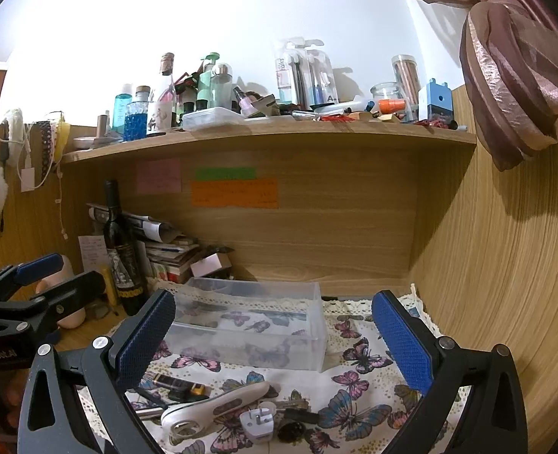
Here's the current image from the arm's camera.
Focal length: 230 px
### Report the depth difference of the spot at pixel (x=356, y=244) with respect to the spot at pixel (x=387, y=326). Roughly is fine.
approximately 415 millimetres

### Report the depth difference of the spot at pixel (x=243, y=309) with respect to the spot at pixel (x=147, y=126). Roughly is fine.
approximately 147 millimetres

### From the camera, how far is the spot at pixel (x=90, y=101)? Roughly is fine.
approximately 521 millimetres

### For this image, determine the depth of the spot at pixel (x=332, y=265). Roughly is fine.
approximately 526 millimetres

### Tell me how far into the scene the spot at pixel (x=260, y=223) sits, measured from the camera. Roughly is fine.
approximately 527 millimetres

